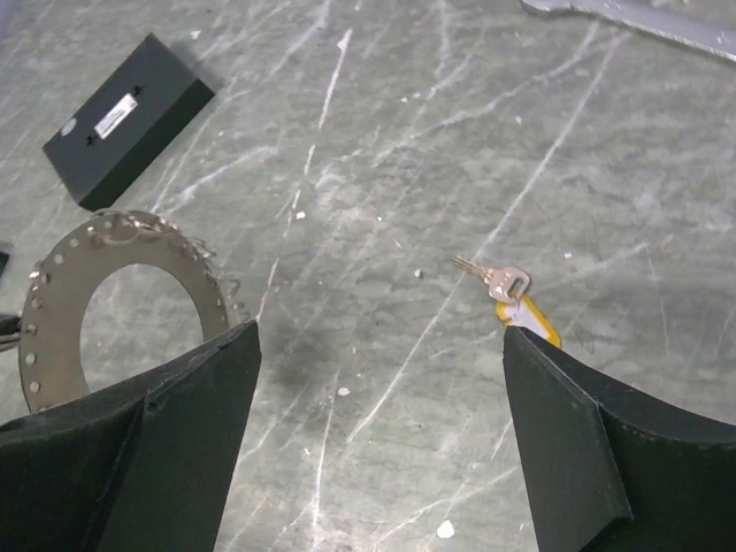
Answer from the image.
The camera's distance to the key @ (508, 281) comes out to 0.321 metres.
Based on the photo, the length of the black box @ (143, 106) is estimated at 0.158 metres.
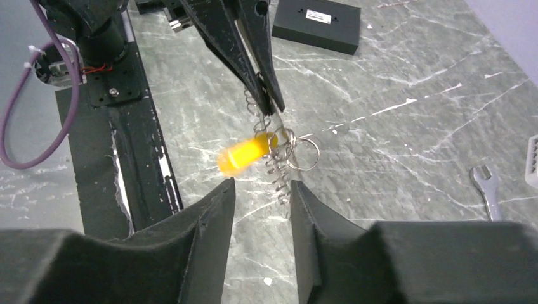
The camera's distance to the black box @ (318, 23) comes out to 0.499 metres.
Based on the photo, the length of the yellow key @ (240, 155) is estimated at 0.047 metres.
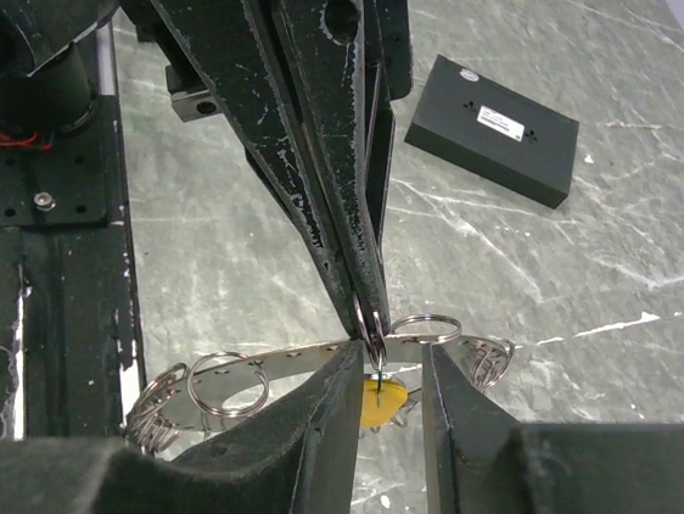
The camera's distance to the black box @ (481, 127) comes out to 0.487 metres.
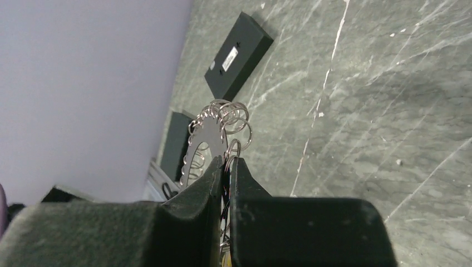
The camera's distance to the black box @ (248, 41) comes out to 0.434 metres.
